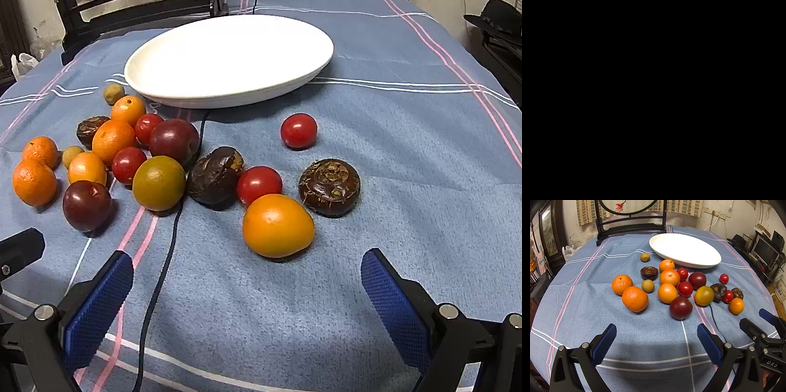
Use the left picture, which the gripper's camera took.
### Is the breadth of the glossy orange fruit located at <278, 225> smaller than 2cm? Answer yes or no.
No

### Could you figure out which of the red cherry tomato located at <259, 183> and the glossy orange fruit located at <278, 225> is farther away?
The red cherry tomato.

